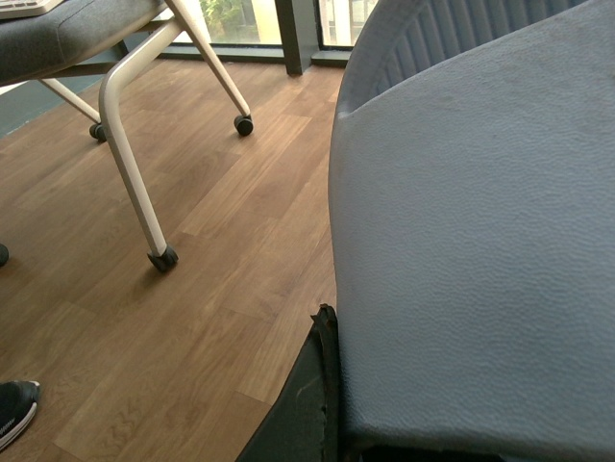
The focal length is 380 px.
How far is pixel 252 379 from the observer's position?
591 millimetres

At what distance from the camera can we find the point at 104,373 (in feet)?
2.096

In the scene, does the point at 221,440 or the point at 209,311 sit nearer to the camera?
the point at 221,440

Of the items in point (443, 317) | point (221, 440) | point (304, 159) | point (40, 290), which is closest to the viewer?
point (443, 317)

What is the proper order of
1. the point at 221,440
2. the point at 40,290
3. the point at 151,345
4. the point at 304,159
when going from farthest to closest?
the point at 304,159 > the point at 40,290 > the point at 151,345 > the point at 221,440

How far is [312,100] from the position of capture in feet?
4.087

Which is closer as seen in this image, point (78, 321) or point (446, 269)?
point (446, 269)

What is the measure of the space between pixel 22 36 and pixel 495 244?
68.7 centimetres

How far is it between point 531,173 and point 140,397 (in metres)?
0.669

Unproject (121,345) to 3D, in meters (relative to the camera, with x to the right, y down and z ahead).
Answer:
(-0.328, 0.192, 0.673)

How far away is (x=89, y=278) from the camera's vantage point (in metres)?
0.801

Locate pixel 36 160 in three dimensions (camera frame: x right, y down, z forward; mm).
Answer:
(-877, -247, 1233)

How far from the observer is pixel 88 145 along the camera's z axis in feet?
4.115

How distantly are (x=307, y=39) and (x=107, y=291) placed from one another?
1086 mm

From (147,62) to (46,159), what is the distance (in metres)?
0.803

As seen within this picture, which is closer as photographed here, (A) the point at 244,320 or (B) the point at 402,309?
(B) the point at 402,309

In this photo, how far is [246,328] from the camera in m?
0.657

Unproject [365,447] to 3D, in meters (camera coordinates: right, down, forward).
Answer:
(0.010, 0.035, 0.064)

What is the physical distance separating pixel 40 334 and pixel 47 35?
0.519 meters

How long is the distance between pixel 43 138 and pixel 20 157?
12.4 centimetres

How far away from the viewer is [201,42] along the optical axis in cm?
78.7

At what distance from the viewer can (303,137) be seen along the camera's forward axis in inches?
42.83

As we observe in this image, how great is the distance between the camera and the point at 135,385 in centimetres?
61.4
